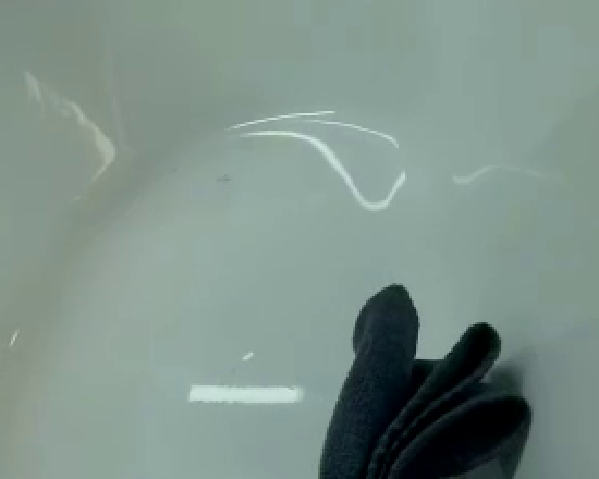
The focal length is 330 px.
(1) What distance separates the spot at pixel (290, 59) from the camera? No need to be exact.
Solution: 46 cm
(2) What distance separates the spot at pixel (295, 70) from the camera? No need to be exact.
Solution: 46 cm
(3) What distance separates the cloth @ (397, 416) from the camera? No need to be exact.
Solution: 8 cm
(4) What distance separates the spot at pixel (194, 51) from the camera? No need to be exact.
Solution: 50 cm
(5) What distance separates the spot at pixel (231, 179) from the camera? No need to be exact.
Solution: 41 cm
